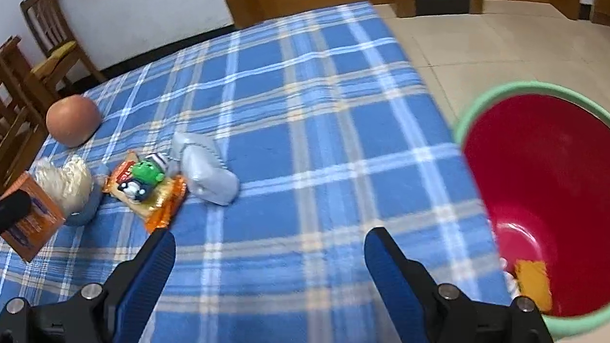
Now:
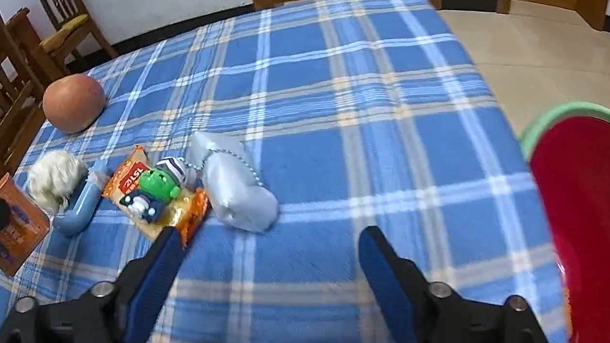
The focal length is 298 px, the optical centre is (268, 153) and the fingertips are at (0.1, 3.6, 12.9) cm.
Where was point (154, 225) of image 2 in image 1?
[145, 204]
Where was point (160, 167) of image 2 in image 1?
[148, 159]
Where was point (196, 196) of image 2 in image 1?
[176, 181]
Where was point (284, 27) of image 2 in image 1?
[250, 46]
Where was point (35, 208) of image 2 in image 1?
[52, 202]
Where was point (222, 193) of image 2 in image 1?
[194, 172]
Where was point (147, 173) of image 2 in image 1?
[138, 164]
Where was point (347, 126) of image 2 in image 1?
[295, 121]
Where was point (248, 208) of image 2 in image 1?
[213, 183]
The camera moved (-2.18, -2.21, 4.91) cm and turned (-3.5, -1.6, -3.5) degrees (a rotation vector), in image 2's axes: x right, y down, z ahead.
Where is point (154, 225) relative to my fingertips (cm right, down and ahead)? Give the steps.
Same point in image 1: (145, 204)
Lens distortion: small
Corrected for the turn = (145, 204) rotated by (3.5, 1.6, 3.5) degrees = (153, 178)
Parallax in y = 178 − 225 = -47 px
Pixels from centre = 178 − 153 = 25 px
Depth = (focal length × move down − pixels from centre × move ahead) / parallax = (298 × (-2.21) − 25 × 4.91) / (-47) = (-658.58 − 122.75) / (-47) = -781.33 / (-47) = 16.6 cm
Right of the camera ≈ -6.8 cm
Down from the camera ≈ 4.3 cm
Offset = (right, down, depth) − fingertips = (-6.8, 4.3, 16.6) − (0.1, 3.6, 12.9) = (-6.9, 0.7, 3.7) cm
Between the fingers? no
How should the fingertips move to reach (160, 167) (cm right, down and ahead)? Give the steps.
Same point in image 1: (148, 159)
Lens distortion: small
Corrected for the turn = (148, 159) rotated by (3.5, 1.6, 3.5) degrees = (158, 134)
Parallax in y = 134 − 167 = -33 px
Pixels from centre = 134 − 153 = -19 px
Depth = (focal length × move down − pixels from centre × move ahead) / parallax = (298 × (-2.21) − (-19) × 4.91) / (-33) = (-658.58 − (-93.29)) / (-33) = -565.29 / (-33) = 17.1 cm
Right of the camera ≈ -6.5 cm
Down from the camera ≈ 0.8 cm
Offset = (right, down, depth) − fingertips = (-6.5, 0.8, 17.1) − (0.1, 3.6, 12.9) = (-6.6, -2.8, 4.2) cm
Between the fingers? no
